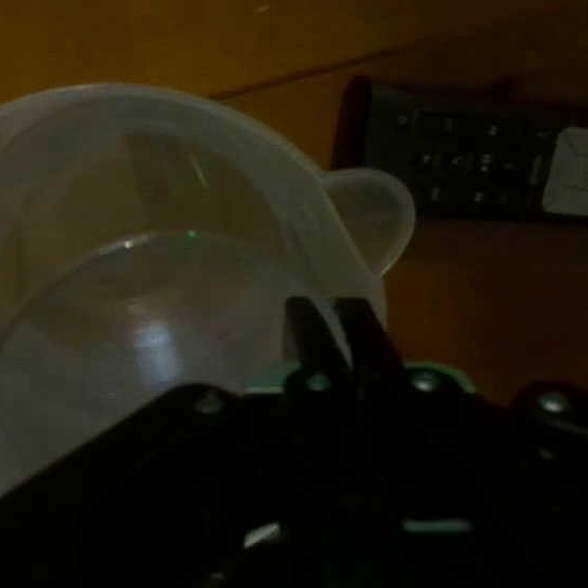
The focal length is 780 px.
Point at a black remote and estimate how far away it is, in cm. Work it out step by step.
Pixel: (579, 167)
Edges: (564, 222), (575, 107)
Span in pixels = sqrt((575 - 564)**2 + (222 - 107)**2) = 116 px
Physical span ~ 4.4 cm
Depth = focal length * physical span / span in pixels = 780 * 4.4 / 116 = 29.6 cm
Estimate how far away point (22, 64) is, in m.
0.291
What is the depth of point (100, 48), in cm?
29.1
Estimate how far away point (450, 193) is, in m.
0.296
